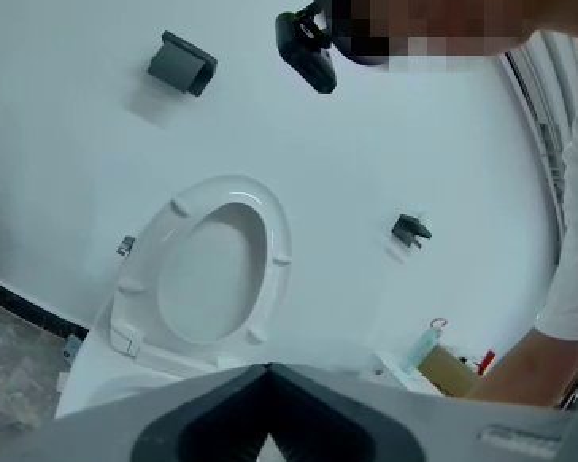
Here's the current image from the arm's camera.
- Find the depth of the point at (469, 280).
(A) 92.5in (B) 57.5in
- B
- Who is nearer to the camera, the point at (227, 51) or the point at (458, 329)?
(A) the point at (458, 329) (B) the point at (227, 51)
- B
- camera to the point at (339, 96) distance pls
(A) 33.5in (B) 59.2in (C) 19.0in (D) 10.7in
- A
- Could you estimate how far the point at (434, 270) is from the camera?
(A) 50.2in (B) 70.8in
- A
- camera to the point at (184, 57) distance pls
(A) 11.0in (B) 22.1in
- B
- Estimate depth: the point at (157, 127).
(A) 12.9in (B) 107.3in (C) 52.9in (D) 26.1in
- D
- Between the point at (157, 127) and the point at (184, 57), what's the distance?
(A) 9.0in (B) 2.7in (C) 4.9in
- A
